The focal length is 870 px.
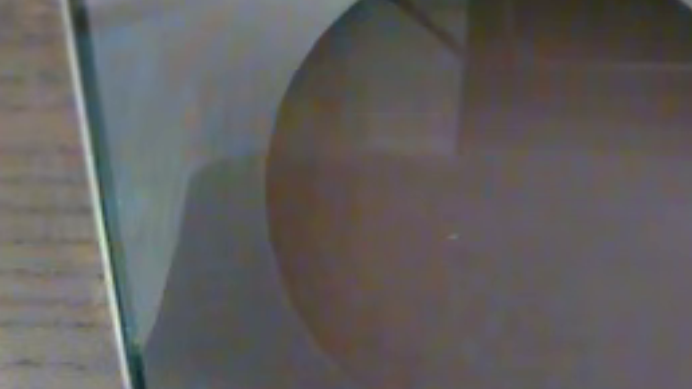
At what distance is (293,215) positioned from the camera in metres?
0.08

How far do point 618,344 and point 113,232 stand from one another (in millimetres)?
49

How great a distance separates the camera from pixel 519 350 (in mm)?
83

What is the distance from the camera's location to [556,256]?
80mm

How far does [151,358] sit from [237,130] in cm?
2.5

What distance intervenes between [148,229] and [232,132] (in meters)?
0.01

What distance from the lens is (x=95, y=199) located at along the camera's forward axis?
92 millimetres

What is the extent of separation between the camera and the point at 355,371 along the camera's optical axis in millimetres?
87

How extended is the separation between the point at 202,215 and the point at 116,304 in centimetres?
1.4

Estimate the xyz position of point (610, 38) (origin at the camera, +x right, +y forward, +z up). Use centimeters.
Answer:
(2.3, 7.4, 1.4)

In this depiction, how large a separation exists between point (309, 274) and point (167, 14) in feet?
0.09

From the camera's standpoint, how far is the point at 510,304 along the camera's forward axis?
0.08 meters

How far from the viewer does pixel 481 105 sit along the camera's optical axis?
78 mm

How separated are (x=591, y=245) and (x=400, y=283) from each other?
18 mm

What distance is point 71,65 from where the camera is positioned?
91 mm

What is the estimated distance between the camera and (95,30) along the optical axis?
0.274 feet

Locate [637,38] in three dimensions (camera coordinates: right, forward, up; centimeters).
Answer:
(2.5, 7.3, 1.4)

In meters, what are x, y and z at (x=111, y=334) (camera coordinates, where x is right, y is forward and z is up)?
(-0.024, 0.098, -0.015)
